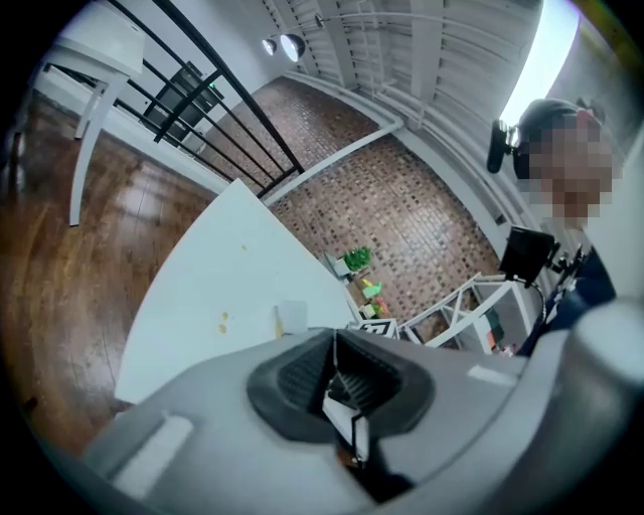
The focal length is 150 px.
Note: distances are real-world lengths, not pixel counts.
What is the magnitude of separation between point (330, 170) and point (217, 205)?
6.399 feet

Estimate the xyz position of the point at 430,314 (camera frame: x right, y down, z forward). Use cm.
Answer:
(103.5, 61.0, 133.5)

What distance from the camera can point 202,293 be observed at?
0.17m

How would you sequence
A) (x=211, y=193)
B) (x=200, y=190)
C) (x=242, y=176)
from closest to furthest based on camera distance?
(x=200, y=190), (x=211, y=193), (x=242, y=176)

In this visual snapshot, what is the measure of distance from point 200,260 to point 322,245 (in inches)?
62.47

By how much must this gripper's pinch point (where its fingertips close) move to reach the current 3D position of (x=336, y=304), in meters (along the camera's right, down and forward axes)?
(0.025, 0.175, 0.573)

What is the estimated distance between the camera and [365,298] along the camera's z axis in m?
1.10

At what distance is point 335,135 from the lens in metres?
2.02

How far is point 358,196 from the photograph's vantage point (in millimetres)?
1751

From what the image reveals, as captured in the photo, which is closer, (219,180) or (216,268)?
(216,268)

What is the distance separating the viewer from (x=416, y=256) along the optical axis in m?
1.48

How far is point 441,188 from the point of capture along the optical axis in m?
1.49

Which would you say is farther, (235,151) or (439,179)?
(235,151)

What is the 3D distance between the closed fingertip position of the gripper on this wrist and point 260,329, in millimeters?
187

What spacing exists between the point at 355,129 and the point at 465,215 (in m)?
1.99

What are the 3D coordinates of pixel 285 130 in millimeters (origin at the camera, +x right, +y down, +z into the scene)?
(-849, -2406, 2363)

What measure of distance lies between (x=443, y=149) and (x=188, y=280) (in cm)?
271.7

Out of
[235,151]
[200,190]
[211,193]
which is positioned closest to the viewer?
[200,190]

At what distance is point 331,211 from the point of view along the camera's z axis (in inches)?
71.30

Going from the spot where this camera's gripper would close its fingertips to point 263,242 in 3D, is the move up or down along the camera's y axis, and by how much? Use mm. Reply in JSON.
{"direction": "up", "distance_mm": 88}

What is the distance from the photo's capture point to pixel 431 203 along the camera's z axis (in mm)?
1508

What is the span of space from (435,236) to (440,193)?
559mm

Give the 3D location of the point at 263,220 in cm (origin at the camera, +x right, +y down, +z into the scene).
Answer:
(-21.9, -11.4, 47.0)

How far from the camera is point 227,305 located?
0.649ft

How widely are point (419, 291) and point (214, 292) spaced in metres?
1.68

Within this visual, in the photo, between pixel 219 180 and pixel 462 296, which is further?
pixel 219 180

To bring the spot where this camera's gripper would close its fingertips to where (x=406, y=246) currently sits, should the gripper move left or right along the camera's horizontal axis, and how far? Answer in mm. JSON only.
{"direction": "right", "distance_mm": 812}
